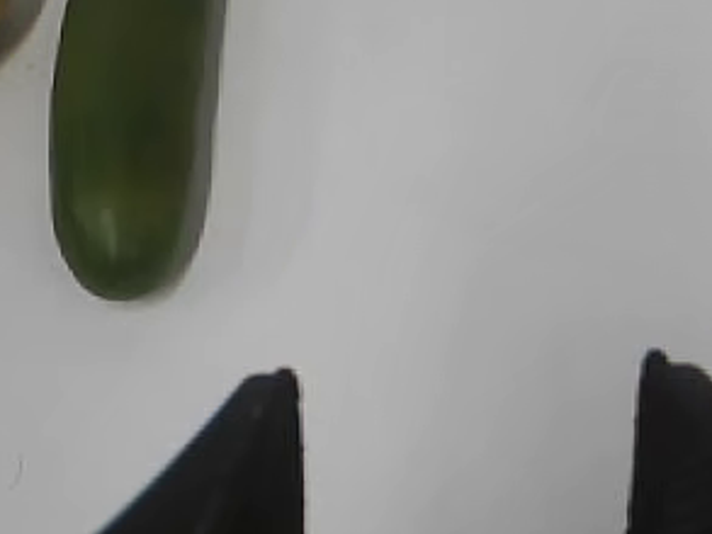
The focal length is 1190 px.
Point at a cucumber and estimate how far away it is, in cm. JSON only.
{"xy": [132, 95], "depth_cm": 36.8}
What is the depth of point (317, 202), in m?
0.399
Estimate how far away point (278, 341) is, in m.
0.370
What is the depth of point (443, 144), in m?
0.416
